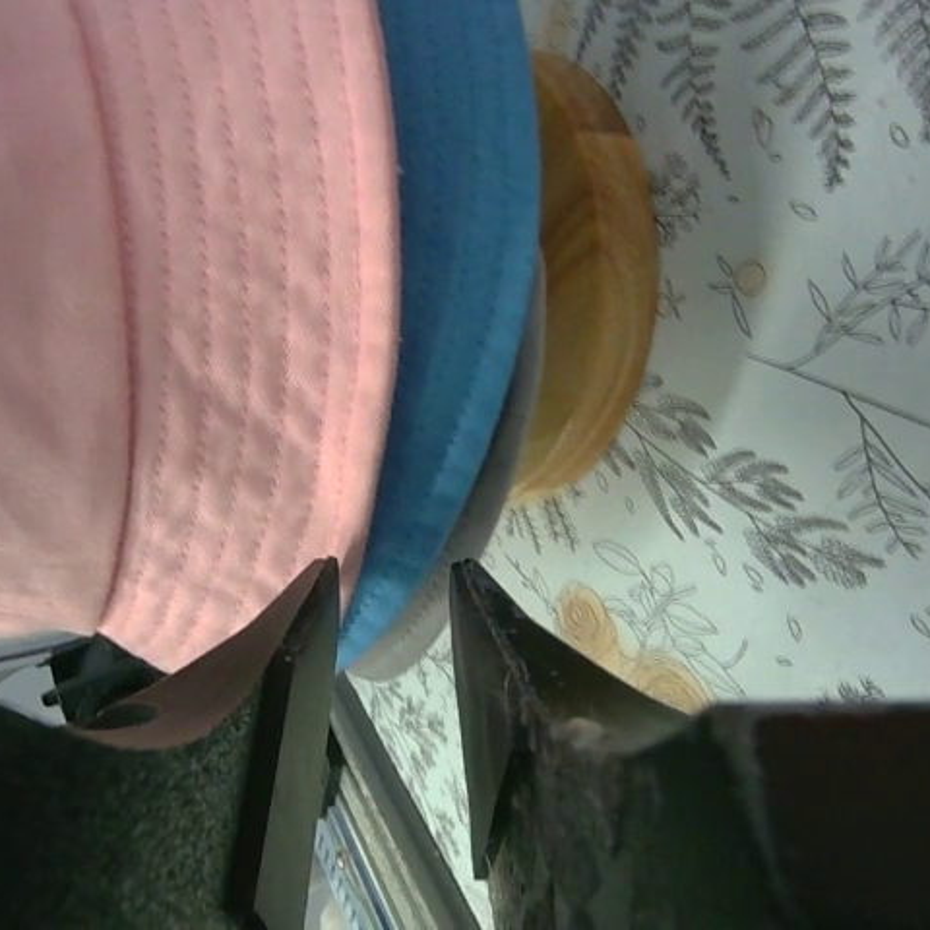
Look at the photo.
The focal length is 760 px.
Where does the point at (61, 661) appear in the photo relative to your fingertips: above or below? below
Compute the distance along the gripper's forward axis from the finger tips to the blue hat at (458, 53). about 6.0cm
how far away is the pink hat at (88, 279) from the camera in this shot about 13.9cm
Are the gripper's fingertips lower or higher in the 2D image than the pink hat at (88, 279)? lower
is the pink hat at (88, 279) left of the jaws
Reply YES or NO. YES
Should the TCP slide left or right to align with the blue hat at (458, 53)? right
